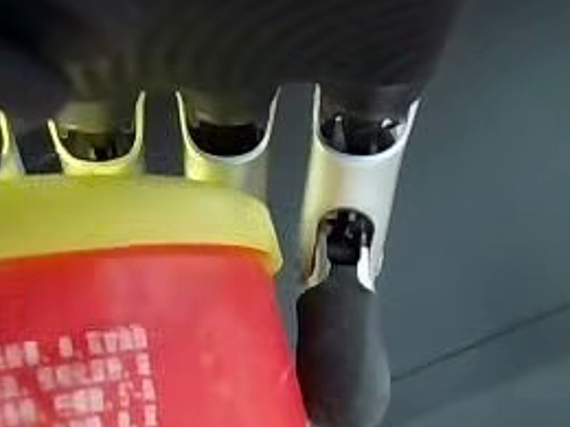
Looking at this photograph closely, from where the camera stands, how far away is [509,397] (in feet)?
1.633

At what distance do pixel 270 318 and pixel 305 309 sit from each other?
0.030 m

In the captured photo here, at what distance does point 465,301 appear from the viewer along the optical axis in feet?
1.625

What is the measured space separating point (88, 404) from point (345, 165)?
0.240 feet

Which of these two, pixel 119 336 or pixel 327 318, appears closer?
pixel 119 336

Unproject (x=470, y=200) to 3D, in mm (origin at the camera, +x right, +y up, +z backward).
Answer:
(123, 7, -489)

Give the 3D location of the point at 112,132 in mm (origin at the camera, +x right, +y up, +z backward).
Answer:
(-31, 14, -123)

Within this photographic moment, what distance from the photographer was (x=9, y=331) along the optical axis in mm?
78

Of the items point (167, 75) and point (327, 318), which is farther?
point (327, 318)

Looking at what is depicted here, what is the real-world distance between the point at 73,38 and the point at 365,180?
0.081 meters

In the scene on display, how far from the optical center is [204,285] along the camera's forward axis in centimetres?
9.3

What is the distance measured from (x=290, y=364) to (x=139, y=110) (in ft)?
0.177

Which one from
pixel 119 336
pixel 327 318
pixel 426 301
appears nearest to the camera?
pixel 119 336

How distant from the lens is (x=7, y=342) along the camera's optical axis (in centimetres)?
7.8

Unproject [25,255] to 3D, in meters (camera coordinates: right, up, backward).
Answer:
(-0.032, -0.005, -0.081)

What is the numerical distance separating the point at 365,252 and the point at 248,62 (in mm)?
64

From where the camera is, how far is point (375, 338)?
0.131 meters

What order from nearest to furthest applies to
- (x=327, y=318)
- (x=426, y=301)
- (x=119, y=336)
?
(x=119, y=336)
(x=327, y=318)
(x=426, y=301)

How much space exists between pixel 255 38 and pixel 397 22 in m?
0.016

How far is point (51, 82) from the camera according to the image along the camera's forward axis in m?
0.066

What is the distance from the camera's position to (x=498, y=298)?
493 mm

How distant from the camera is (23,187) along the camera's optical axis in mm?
86
